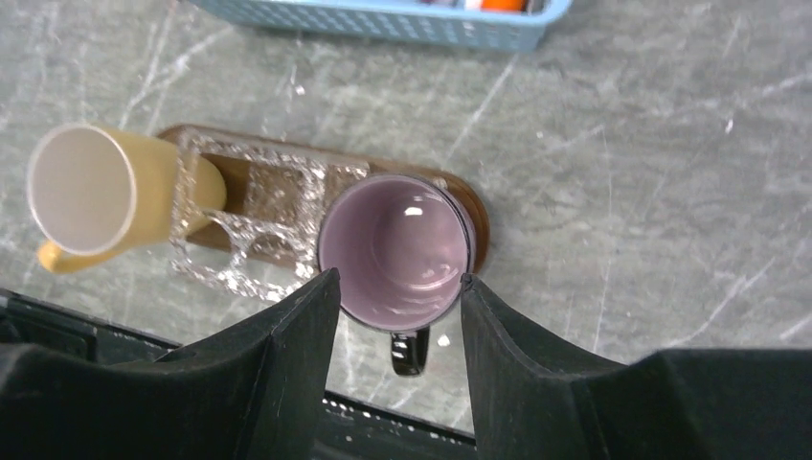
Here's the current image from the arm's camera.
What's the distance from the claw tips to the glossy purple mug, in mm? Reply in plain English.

That's about 161 mm.

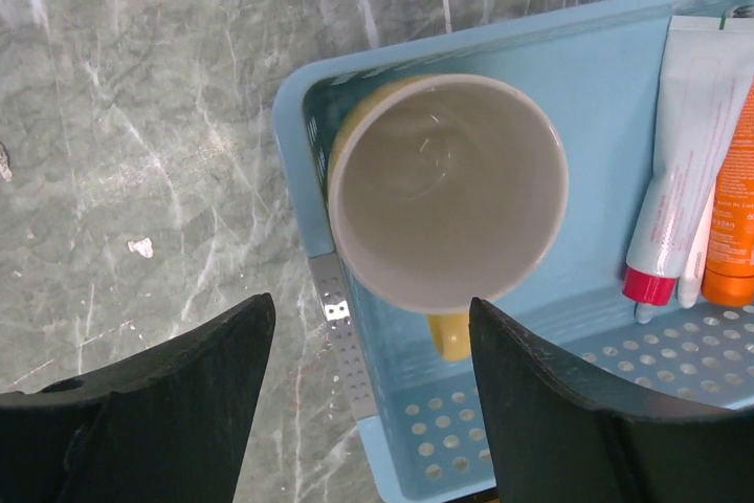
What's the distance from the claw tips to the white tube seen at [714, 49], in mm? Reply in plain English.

That's about 239 mm.

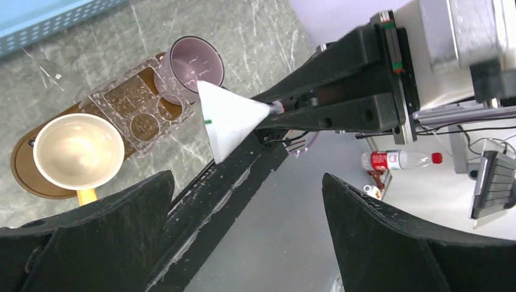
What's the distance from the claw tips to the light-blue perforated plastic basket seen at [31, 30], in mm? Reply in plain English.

That's about 350 mm.

